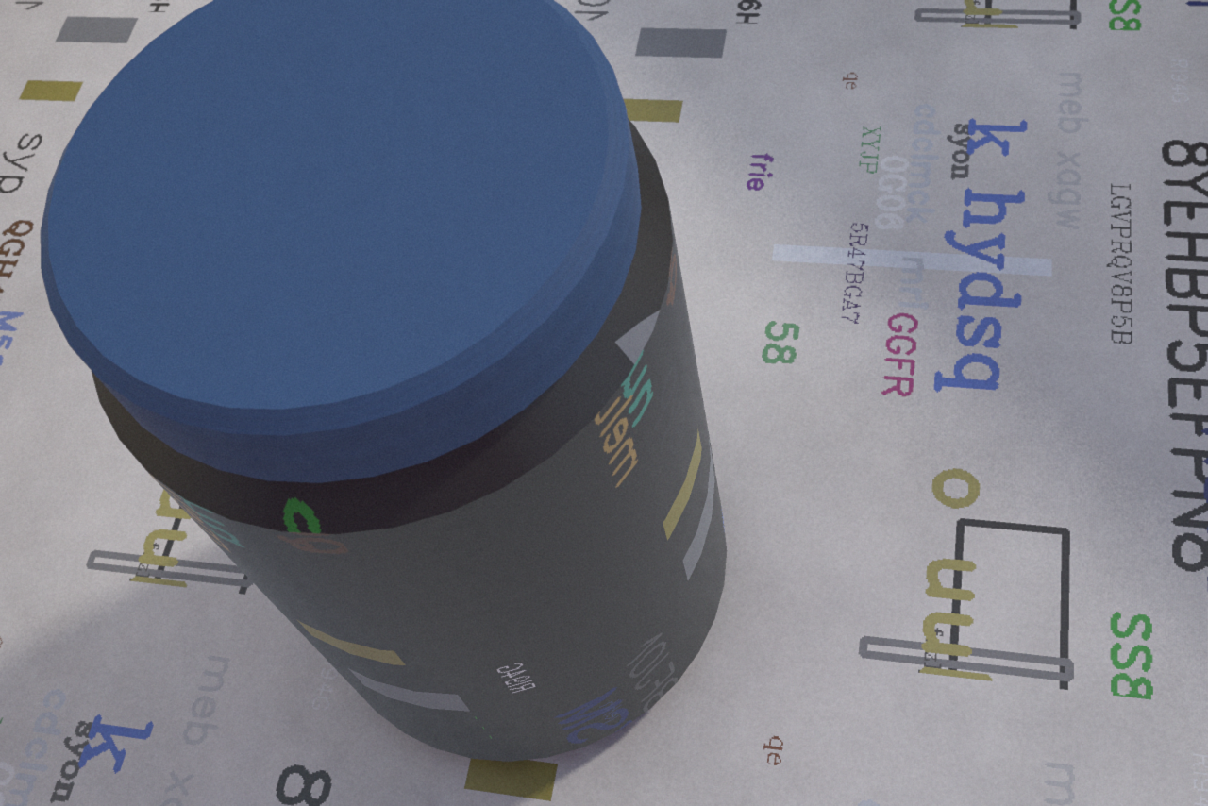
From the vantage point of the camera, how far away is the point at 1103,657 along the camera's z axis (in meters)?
0.24

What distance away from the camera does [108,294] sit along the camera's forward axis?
0.501 ft

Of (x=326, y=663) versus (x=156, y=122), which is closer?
(x=156, y=122)

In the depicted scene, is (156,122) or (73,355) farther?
(73,355)

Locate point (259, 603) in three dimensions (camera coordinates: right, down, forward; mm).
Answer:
(-67, 39, 267)

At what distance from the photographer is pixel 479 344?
5.60 inches

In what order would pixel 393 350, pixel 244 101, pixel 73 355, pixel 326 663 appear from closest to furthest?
1. pixel 393 350
2. pixel 244 101
3. pixel 326 663
4. pixel 73 355

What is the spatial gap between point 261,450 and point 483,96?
48 millimetres

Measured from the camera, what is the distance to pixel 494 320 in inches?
5.64

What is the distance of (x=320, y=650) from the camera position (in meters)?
0.21

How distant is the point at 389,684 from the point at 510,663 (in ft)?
0.07

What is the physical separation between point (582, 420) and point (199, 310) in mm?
44

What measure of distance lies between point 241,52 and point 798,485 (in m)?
0.14

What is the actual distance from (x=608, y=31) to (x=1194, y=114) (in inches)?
5.22

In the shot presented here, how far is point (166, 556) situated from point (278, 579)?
0.11 meters

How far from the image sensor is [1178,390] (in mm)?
260

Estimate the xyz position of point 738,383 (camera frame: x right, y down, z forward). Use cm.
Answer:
(2.7, -0.4, 27.5)

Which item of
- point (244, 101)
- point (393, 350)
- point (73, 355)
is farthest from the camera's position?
point (73, 355)

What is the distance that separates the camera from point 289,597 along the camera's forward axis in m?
0.18

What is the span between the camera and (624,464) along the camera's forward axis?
17.3 centimetres

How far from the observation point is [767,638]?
0.813ft

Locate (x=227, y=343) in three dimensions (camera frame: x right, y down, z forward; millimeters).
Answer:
(-40, -6, 147)
